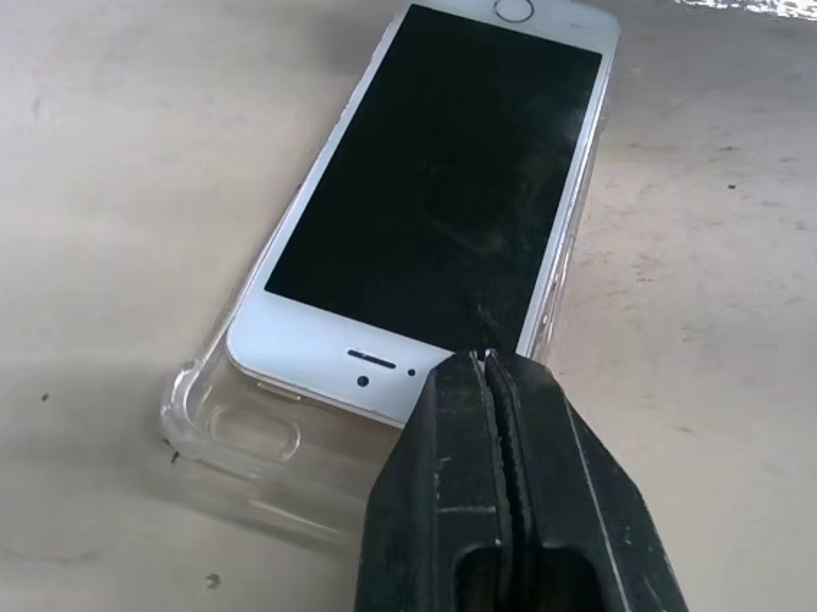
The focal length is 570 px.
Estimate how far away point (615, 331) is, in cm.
11.5
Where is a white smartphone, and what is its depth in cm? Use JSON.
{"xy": [411, 252], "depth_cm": 10.9}
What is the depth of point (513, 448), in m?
0.07
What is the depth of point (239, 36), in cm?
14.9
